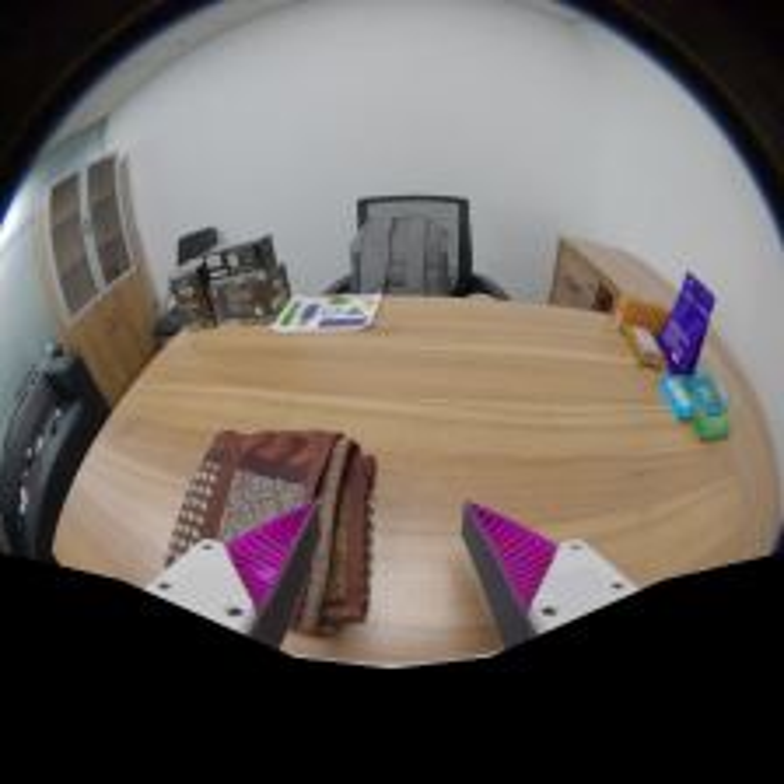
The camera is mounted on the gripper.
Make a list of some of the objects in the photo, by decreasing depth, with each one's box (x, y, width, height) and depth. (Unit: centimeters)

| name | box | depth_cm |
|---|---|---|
| black office chair | [154, 228, 63, 115] | 147.7 |
| black office chair | [326, 196, 185, 105] | 95.8 |
| gray backpack | [350, 214, 102, 84] | 90.1 |
| white printed paper | [273, 294, 109, 38] | 57.0 |
| dark cardboard box | [210, 262, 80, 64] | 51.7 |
| dark cardboard box | [168, 259, 46, 70] | 49.5 |
| dark cardboard box | [203, 234, 73, 46] | 47.1 |
| orange package | [612, 294, 56, 42] | 46.5 |
| brown patterned folded cloth | [164, 430, 210, 204] | 25.1 |

